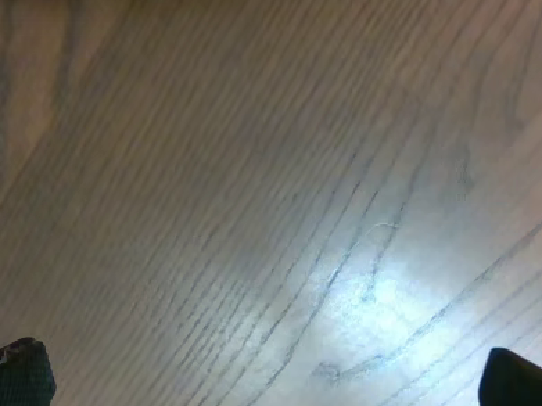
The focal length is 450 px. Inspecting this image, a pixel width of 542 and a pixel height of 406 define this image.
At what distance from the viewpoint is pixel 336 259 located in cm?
22.6

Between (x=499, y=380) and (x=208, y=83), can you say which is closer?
(x=499, y=380)

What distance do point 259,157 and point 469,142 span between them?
3.95 inches

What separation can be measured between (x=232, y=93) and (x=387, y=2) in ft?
0.251

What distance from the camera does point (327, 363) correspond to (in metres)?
0.243

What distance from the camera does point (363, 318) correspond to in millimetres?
237

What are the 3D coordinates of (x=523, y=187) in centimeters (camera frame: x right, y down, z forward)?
(12.6, -0.8, 22.7)

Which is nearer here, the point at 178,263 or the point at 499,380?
the point at 499,380

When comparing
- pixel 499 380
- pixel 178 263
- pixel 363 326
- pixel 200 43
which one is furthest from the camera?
pixel 363 326

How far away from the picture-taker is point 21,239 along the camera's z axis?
0.204 metres

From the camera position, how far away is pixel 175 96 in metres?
0.194

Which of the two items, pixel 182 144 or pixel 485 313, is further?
pixel 485 313

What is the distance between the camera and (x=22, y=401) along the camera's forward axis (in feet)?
0.275

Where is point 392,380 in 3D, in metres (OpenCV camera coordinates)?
(0.068, 0.100, 0.251)

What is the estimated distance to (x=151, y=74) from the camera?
19.1cm

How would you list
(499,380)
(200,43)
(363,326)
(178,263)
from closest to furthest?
(499,380)
(200,43)
(178,263)
(363,326)

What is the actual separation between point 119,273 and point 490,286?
19.2 centimetres

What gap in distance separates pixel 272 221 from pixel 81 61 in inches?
4.27

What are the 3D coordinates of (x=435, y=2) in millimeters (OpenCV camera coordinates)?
(71, -86, 197)

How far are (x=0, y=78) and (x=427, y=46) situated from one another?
0.183 m

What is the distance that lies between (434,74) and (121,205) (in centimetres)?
15.4

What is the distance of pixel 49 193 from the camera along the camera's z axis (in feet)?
0.654

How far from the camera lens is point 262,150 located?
0.206 metres
